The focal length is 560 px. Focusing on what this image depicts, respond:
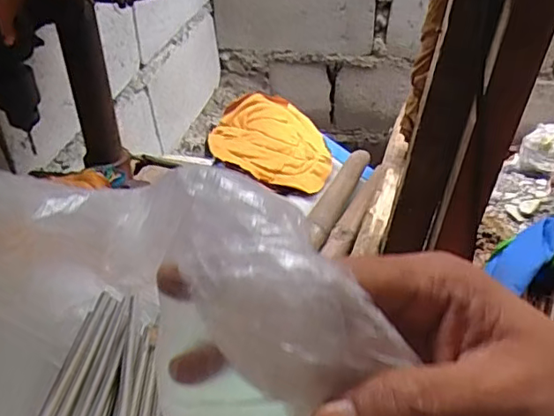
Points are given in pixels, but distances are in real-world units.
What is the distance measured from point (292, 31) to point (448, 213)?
102.2cm

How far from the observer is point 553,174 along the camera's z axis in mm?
1320

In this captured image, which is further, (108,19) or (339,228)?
(108,19)

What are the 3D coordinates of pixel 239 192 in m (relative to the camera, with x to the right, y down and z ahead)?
(-0.013, -0.005, 0.193)

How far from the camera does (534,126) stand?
1.448 meters

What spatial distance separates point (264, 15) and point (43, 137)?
2.668 ft

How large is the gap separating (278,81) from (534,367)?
4.730 ft

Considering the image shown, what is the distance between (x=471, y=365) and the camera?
0.165 metres

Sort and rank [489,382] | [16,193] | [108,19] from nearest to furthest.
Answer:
[489,382]
[16,193]
[108,19]

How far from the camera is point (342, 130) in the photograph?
157.0 centimetres

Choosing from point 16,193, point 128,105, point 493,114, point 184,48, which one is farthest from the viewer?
point 184,48

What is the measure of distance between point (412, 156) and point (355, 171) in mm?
204

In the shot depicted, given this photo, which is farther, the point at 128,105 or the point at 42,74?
the point at 128,105

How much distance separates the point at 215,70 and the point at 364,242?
101.5cm

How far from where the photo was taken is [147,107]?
1.169 m

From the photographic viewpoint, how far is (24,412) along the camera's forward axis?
0.811 feet

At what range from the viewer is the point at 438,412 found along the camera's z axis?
0.150 m

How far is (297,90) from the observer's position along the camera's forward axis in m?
1.549

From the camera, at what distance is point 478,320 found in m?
0.175

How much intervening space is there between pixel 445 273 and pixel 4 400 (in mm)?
196

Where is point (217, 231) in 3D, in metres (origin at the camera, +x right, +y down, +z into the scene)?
(-0.020, 0.008, 0.190)

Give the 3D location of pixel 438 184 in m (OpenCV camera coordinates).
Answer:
(0.170, -0.025, 0.591)

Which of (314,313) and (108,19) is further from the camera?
(108,19)
